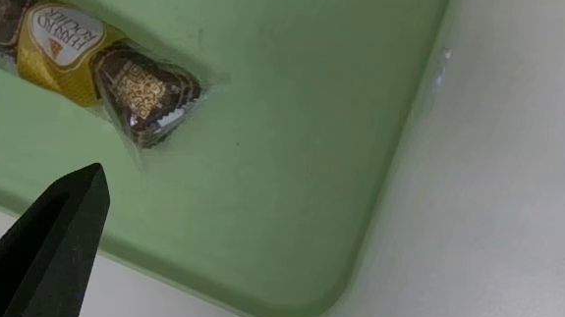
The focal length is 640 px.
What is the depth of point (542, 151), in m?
0.27
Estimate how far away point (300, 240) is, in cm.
29.4
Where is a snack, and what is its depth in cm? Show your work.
Pixel: (28, 33)
Opposite edges: (64, 95), (102, 21)
Span in pixels = √((102 − 64)² + (95 − 21)²) = 83 px
True span ≈ 3.8 cm
Depth = focal length × true span ÷ span in pixels = 640 × 3.8 ÷ 83 = 29.3 cm
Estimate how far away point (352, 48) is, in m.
0.28
